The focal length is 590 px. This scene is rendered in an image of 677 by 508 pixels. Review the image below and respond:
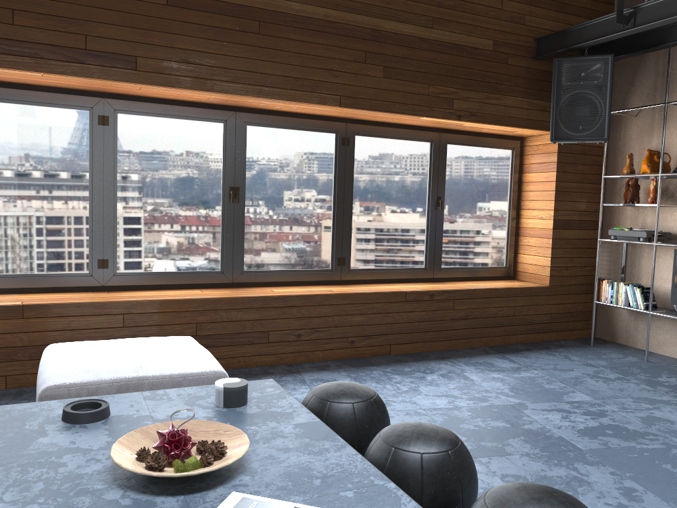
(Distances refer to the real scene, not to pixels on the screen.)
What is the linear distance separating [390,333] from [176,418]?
2.90 m

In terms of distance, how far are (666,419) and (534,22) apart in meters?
3.46

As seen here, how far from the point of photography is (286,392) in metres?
2.43

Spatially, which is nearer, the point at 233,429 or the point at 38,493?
the point at 38,493

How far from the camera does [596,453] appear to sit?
298cm

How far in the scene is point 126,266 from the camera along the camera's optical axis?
14.2 feet

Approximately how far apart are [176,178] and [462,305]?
2.60 m

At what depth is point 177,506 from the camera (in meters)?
1.49

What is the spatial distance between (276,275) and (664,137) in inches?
132

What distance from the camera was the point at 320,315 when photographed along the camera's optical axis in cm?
453

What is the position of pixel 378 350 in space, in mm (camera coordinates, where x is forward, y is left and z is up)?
(4778, -326, -799)

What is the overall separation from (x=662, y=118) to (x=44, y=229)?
5.14m

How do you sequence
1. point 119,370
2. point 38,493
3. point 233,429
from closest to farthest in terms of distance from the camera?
1. point 38,493
2. point 233,429
3. point 119,370

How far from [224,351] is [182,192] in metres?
1.25

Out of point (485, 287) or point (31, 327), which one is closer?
point (31, 327)

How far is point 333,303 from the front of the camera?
4.57 m

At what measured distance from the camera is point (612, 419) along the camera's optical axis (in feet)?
11.5

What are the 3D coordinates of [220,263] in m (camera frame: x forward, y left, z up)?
(4.64, 0.93, -0.09)

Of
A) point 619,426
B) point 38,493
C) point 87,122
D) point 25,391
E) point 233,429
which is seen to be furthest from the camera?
point 87,122

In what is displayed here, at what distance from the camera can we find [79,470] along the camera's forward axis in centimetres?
167

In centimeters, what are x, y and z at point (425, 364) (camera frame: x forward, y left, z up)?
(458, -68, -87)

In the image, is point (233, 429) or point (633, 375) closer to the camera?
point (233, 429)

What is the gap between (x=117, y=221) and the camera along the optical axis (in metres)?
4.29
